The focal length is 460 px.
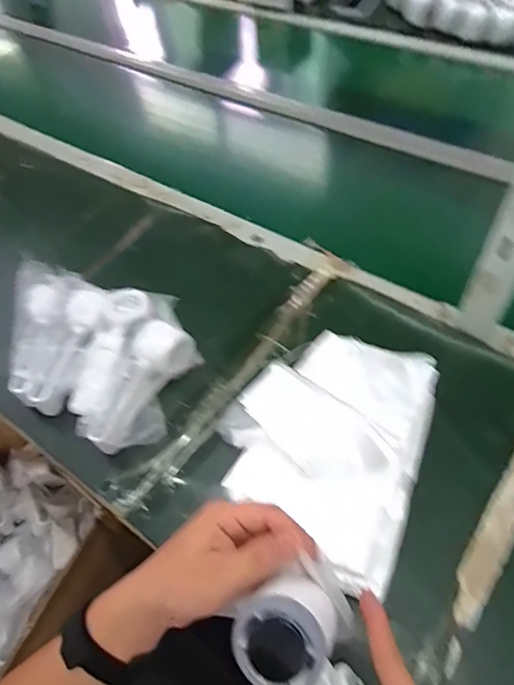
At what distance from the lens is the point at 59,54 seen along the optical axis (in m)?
1.53

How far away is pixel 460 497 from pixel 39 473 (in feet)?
2.47

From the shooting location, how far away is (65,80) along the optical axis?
160.0cm

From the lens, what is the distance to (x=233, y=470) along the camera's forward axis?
1.511 feet

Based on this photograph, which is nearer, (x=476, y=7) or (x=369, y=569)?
(x=369, y=569)

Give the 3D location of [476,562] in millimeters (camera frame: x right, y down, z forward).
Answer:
(205, 206, 425)

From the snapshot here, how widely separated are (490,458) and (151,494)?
363 mm

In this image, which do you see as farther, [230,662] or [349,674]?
[230,662]

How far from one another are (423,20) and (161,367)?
1018mm

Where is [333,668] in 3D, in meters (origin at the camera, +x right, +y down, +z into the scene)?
(0.050, 0.212, 0.290)

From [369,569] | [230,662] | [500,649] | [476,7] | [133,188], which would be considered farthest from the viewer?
[476,7]

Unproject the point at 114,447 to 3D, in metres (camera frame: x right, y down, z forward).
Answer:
(-0.155, 0.115, 0.497)

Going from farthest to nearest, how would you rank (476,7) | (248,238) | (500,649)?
(476,7), (248,238), (500,649)

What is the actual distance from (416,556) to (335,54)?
182.3 centimetres

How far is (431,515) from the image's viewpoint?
485mm

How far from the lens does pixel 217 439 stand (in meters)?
0.51

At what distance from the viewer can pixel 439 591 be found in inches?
16.47

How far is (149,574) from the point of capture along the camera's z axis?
0.32m

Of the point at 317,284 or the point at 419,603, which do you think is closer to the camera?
the point at 419,603

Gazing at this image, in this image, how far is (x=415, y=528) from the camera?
48.4 cm

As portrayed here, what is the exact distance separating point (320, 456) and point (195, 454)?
0.481 feet

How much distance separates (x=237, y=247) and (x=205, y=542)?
48.0 cm

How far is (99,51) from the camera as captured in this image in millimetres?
1227
